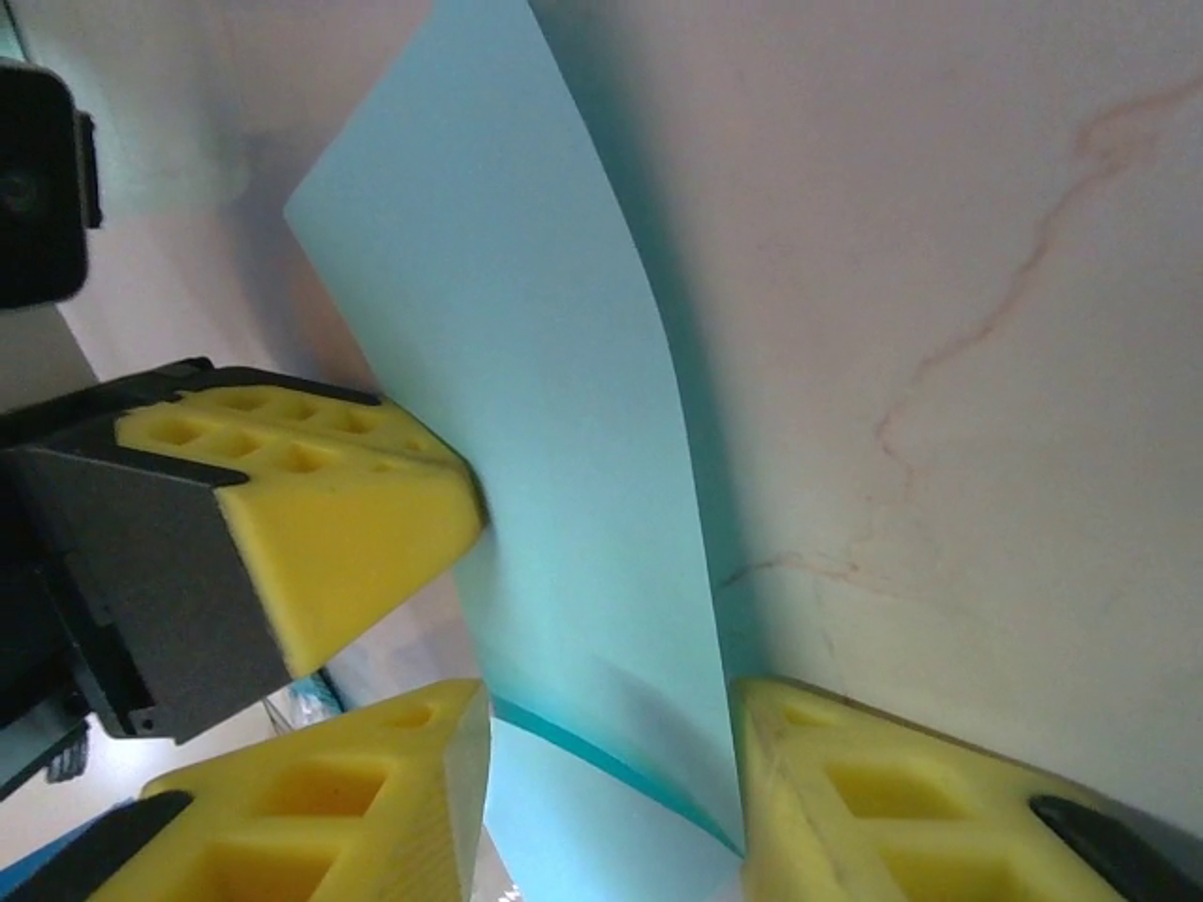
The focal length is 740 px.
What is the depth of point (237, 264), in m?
0.213
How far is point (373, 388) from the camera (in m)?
0.166
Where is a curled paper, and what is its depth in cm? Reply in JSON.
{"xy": [544, 414], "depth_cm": 10.5}
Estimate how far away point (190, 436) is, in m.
0.133
